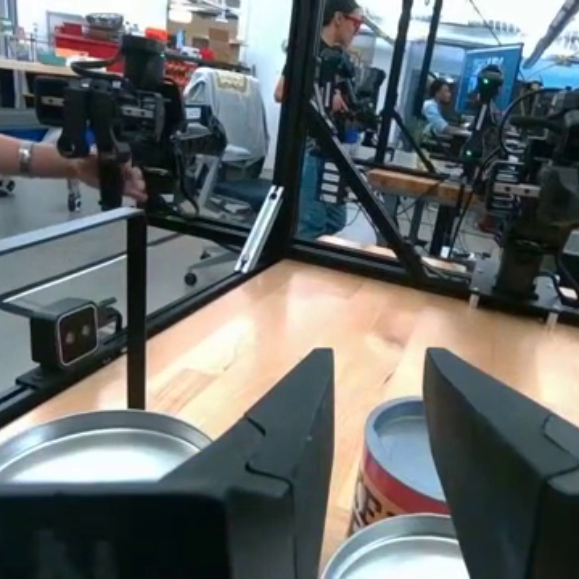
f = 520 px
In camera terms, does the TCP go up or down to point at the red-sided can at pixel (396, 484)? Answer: Down, toward the red-sided can at pixel (396, 484).
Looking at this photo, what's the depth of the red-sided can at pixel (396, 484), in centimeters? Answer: I'd estimate 17.0cm.
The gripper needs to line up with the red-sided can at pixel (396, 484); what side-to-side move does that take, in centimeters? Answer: For the red-sided can at pixel (396, 484): 0.8cm to the right.
